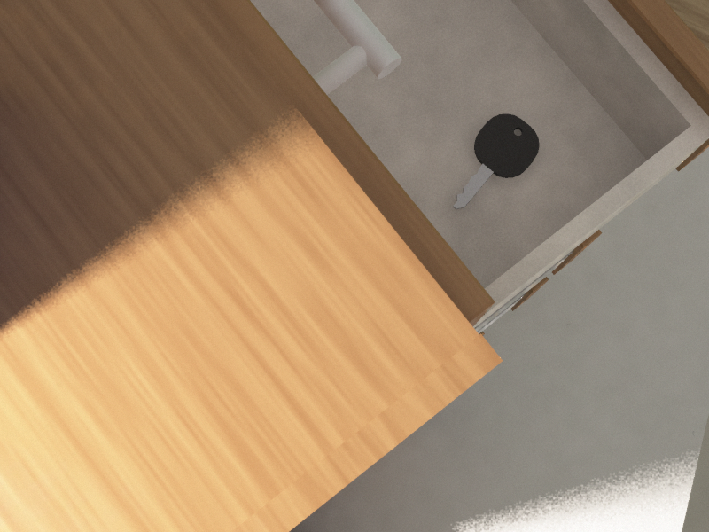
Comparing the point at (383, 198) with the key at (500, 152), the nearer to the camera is the point at (383, 198).
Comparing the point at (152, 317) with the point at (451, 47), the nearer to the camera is the point at (152, 317).
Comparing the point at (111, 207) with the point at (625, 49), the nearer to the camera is the point at (111, 207).
